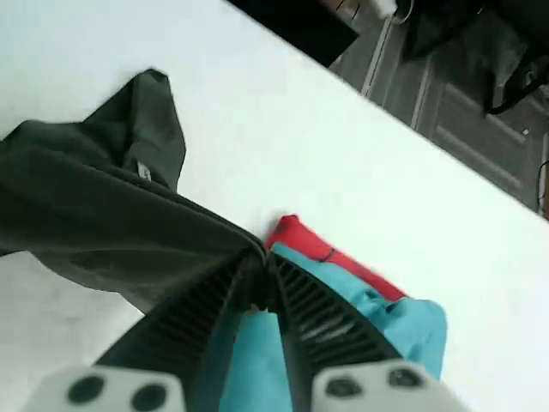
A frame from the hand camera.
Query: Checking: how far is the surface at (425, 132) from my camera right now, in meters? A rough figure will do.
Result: 1.37 m from the camera.
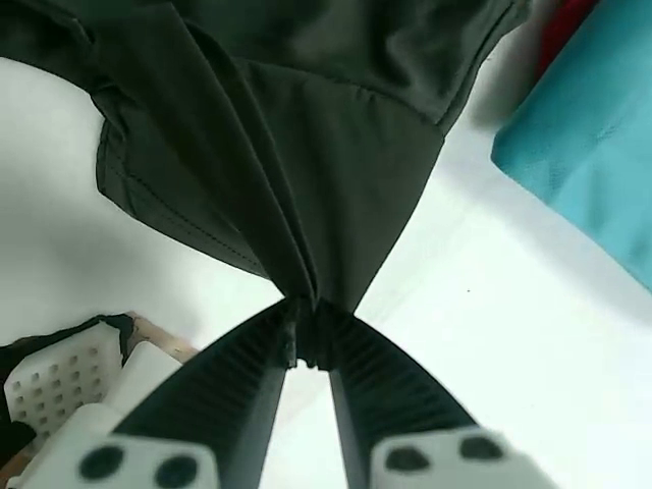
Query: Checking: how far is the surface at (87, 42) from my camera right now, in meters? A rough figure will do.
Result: 0.17 m from the camera.
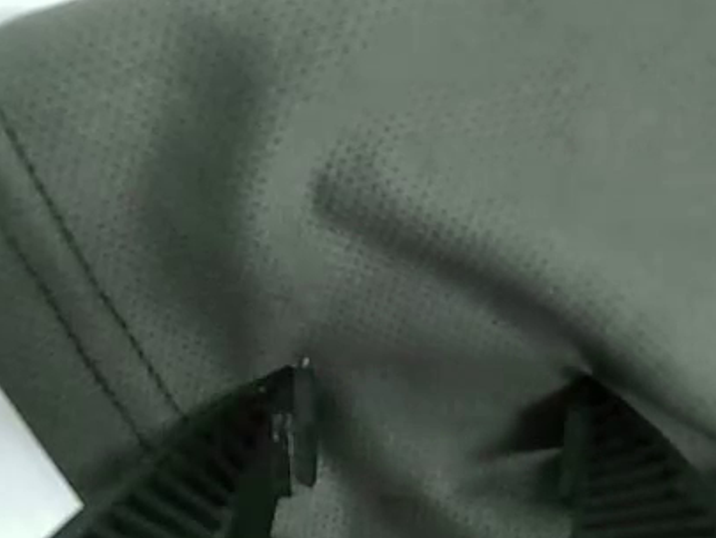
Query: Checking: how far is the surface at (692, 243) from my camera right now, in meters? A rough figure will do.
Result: 0.12 m from the camera.
